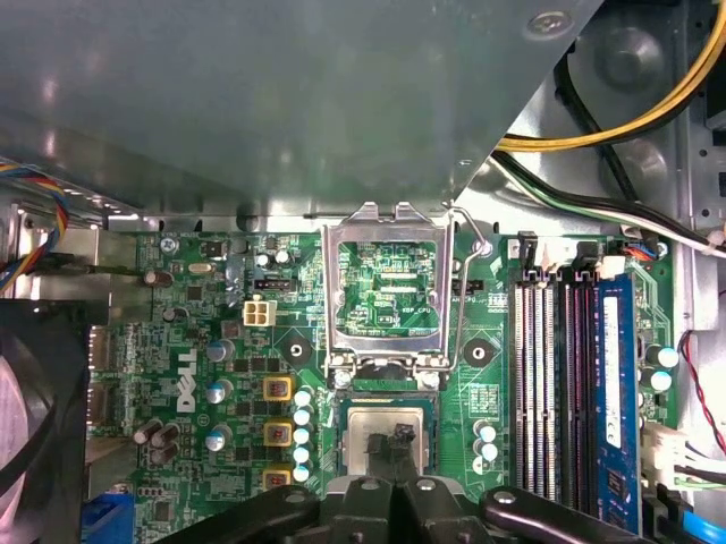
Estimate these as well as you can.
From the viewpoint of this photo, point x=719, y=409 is 19 centimetres away.
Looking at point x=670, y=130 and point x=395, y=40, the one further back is point x=670, y=130.
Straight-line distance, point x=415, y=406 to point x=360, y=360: 3 centimetres.
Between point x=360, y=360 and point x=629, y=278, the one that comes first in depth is point x=629, y=278.
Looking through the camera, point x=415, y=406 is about 18 centimetres away.
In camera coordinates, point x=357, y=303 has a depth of 19 centimetres.
